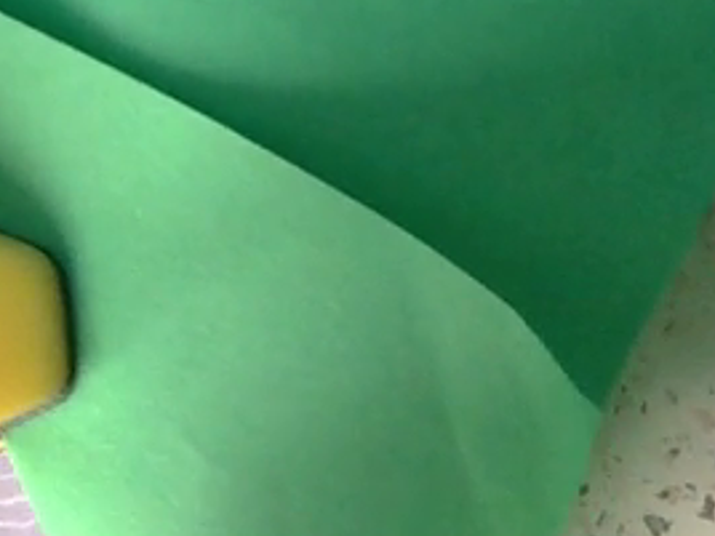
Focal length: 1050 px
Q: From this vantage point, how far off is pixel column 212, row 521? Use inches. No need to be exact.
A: 4 inches from the camera.
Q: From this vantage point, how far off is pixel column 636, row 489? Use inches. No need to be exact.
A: 6 inches from the camera.
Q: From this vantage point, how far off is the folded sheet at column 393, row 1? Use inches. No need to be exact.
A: 4 inches from the camera.
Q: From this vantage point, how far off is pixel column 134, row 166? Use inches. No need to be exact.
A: 4 inches from the camera.
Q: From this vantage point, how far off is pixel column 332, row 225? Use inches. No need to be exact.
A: 4 inches from the camera.
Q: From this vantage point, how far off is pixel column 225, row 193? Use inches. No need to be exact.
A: 4 inches from the camera.
